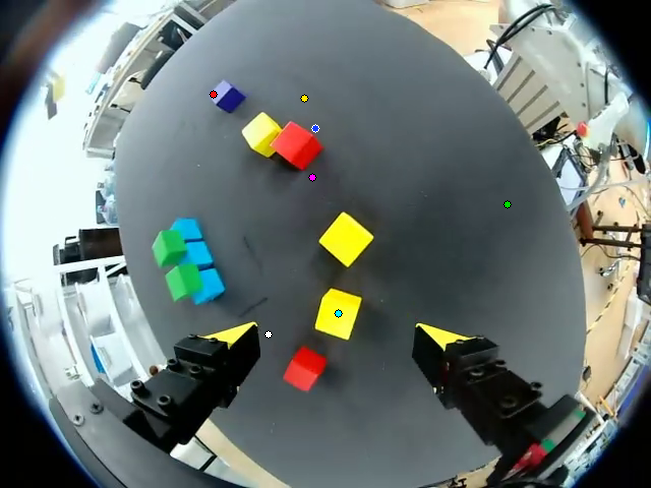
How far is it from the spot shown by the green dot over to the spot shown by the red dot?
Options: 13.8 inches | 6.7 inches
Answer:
13.8 inches
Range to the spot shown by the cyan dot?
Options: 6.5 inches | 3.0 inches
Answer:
6.5 inches
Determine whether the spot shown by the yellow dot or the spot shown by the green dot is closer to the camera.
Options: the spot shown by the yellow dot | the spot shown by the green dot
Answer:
the spot shown by the green dot
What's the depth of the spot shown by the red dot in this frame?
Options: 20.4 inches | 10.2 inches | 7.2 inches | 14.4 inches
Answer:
7.2 inches
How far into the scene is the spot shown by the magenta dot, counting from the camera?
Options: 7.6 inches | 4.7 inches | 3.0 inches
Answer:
7.6 inches
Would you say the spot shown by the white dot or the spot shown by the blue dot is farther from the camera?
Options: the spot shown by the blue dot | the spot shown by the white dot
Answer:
the spot shown by the white dot
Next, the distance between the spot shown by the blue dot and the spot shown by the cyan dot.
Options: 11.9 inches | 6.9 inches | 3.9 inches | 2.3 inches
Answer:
6.9 inches
